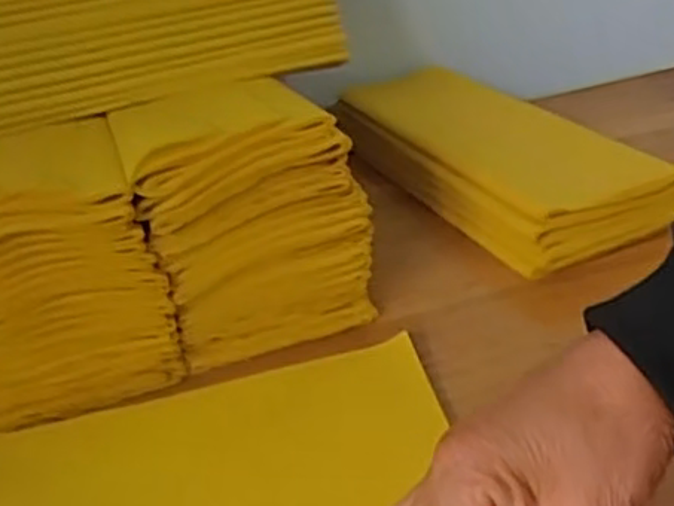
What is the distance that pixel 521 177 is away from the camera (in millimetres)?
574

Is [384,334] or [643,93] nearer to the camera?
[384,334]

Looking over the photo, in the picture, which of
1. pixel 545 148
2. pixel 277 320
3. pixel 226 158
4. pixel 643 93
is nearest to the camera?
pixel 226 158

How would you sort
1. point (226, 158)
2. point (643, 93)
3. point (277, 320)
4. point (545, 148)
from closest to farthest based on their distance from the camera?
point (226, 158), point (277, 320), point (545, 148), point (643, 93)

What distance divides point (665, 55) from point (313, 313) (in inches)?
24.88

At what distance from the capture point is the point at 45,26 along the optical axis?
602 mm

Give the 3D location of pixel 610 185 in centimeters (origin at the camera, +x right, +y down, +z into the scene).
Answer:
(17.4, -4.3, 56.3)

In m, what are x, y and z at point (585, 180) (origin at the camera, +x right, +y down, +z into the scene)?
(0.159, -0.046, 0.568)

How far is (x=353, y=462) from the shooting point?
0.430 meters

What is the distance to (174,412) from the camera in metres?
0.488

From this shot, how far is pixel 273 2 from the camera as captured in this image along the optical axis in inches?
25.12

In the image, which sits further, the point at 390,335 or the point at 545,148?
the point at 545,148

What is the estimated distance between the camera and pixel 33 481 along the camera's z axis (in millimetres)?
447

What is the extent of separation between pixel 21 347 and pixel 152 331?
0.231 ft

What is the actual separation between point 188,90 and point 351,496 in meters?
0.331

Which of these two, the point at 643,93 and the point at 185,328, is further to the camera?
the point at 643,93

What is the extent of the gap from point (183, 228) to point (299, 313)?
0.092 meters

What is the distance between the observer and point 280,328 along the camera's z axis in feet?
1.755

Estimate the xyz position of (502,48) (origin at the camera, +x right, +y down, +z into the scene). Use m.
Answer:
(0.172, -0.213, 0.924)

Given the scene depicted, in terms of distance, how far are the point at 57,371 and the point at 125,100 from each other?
21.2 centimetres

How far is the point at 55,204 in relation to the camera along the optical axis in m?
0.462

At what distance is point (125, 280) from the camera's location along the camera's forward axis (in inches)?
19.22

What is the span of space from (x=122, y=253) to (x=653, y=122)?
1.586 feet
